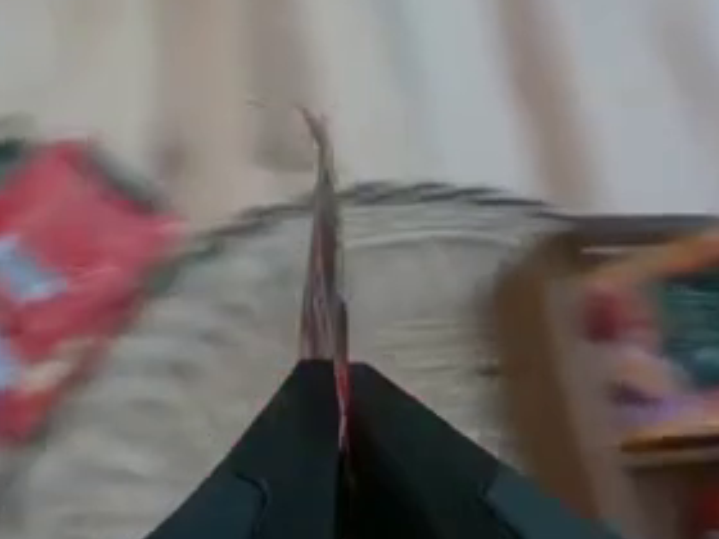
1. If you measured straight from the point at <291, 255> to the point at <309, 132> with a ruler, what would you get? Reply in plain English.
~6.4 cm
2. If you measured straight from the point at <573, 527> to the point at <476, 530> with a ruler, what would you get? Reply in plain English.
~0.8 cm
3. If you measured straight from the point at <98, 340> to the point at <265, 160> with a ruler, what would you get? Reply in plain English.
~10.9 cm
